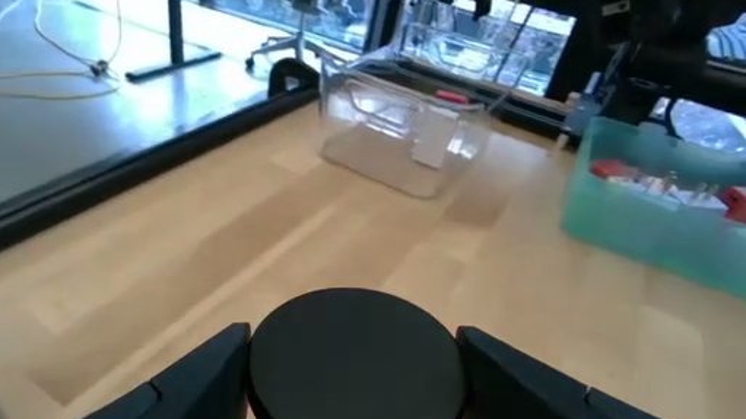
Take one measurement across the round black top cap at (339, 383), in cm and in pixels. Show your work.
Physical size ≈ 4.2 cm
Endpoints: (248, 383), (463, 383)
Size in pixels = 463 - 248 = 215 px
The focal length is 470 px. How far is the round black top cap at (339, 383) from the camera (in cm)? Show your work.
Distance from the camera = focal length * physical size / size in pixels = 470 * 4.2 / 215 = 9.2 cm
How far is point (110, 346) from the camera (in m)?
0.30
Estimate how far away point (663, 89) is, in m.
0.57
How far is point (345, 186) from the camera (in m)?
0.49
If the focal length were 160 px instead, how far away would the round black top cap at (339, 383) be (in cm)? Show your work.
Distance from the camera = focal length * physical size / size in pixels = 160 * 4.2 / 215 = 3.1 cm
